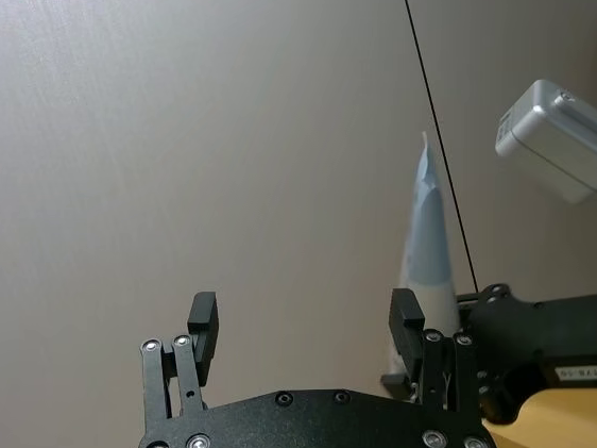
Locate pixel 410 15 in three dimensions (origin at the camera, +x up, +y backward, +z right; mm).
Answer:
(268, -538, 144)

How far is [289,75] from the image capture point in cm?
45.9

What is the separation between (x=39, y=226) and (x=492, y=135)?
570 mm

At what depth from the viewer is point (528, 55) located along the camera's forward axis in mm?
636

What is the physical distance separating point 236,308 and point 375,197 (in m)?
0.21

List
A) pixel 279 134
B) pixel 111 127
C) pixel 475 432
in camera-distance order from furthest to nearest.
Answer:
1. pixel 279 134
2. pixel 111 127
3. pixel 475 432

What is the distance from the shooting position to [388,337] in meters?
0.51

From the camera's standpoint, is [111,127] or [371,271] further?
[371,271]

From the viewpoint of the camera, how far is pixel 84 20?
0.37 meters

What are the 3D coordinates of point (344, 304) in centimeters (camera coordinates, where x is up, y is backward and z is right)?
(-9.3, -48.2, 5.3)

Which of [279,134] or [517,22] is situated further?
[517,22]

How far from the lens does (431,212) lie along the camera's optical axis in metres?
0.21

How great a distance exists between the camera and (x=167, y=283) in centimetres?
39.4

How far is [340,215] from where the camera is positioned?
1.585 feet

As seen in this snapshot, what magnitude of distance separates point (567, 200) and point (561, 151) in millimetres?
21

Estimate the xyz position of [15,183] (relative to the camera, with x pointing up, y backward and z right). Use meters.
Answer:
(0.034, -0.342, -0.236)

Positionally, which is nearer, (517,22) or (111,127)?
(111,127)

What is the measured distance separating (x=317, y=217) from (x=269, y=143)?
9.7 centimetres

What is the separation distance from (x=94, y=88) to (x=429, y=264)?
32.8cm

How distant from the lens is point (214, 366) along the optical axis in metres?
0.41

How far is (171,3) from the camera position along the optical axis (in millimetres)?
405

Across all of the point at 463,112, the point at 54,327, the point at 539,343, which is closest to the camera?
the point at 539,343

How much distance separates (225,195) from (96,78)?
15.8 centimetres
